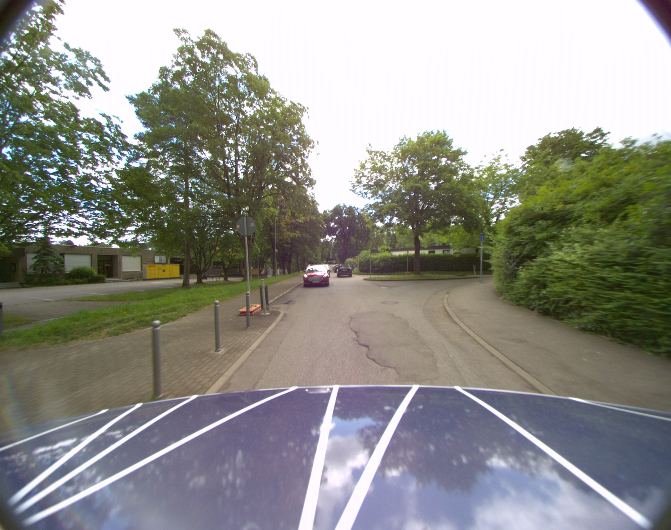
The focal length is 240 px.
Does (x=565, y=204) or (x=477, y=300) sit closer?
(x=565, y=204)

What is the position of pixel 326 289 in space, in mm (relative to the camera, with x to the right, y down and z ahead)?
(-730, 1464, 16052)

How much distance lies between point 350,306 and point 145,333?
6.61 m

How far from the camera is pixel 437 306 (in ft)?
29.3

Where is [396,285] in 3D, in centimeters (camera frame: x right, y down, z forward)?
(459, 137, 1805)

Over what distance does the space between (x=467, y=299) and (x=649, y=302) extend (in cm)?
641

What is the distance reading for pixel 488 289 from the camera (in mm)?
12564

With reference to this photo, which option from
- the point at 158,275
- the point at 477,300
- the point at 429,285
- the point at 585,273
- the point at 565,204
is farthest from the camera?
the point at 158,275

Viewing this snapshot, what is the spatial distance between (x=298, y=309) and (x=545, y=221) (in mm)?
8145

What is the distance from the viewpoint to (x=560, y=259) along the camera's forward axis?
5673 millimetres

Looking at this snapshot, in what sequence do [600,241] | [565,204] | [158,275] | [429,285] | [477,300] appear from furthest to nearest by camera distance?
[158,275]
[429,285]
[477,300]
[565,204]
[600,241]

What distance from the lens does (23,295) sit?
17607 mm

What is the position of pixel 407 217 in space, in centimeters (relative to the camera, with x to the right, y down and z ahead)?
(507, -360, 1683)

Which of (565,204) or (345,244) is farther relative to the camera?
(345,244)

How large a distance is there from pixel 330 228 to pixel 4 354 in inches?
2455

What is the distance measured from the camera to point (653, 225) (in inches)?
132

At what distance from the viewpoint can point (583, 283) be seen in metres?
4.44

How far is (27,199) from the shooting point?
1085 centimetres

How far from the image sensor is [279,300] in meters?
11.3

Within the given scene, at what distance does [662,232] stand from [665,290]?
82 cm

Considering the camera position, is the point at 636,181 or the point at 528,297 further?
the point at 528,297

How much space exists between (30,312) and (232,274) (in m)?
34.2

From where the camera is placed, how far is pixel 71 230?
11706 millimetres
